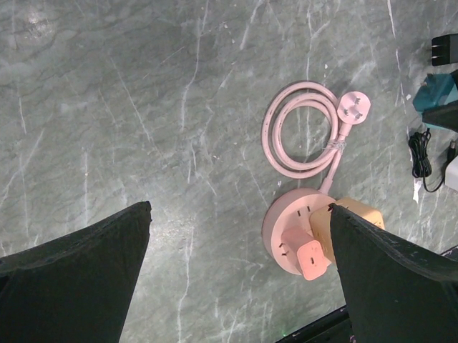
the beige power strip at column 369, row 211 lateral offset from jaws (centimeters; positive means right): 12.4
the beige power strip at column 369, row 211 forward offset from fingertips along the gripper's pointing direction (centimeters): 8.8
